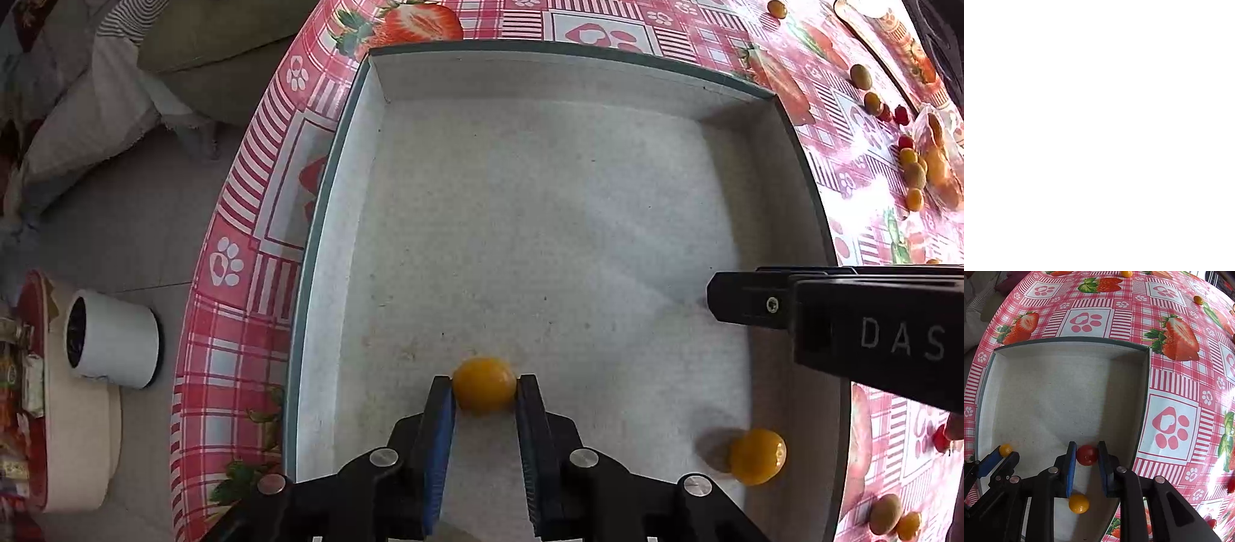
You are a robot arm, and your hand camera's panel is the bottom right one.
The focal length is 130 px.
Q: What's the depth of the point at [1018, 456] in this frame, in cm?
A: Roughly 13.5 cm from the viewpoint.
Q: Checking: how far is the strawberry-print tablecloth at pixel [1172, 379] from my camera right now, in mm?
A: 128 mm from the camera.
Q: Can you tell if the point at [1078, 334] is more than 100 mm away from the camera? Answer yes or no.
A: Yes
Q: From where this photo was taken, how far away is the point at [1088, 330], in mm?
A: The camera is 153 mm from the point at [1088, 330].
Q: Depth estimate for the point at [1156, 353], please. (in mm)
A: 135 mm.
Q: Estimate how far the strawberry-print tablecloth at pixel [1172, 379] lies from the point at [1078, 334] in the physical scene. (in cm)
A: Roughly 13.3 cm.
